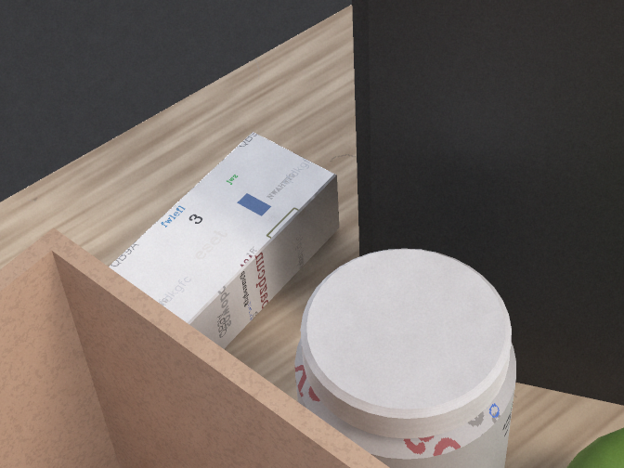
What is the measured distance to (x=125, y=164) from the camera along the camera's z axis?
1.929 feet

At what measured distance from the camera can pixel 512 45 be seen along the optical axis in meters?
0.375

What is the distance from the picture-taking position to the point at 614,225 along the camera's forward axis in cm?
41.9

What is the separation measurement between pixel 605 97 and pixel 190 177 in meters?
0.247

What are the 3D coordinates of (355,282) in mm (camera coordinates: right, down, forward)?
(14, 15, 404)

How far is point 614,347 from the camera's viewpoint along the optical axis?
0.467m

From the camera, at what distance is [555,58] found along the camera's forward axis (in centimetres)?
37.4

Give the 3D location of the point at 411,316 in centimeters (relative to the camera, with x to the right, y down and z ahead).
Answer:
(3.1, 2.5, 39.5)

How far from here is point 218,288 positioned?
49.2cm

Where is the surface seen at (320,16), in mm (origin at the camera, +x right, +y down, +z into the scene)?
(14, -335, 1971)

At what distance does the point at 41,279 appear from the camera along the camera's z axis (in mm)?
333

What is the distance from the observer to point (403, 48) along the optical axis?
388 mm

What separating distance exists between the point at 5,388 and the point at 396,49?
0.501 ft

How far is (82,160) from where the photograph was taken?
0.591 m
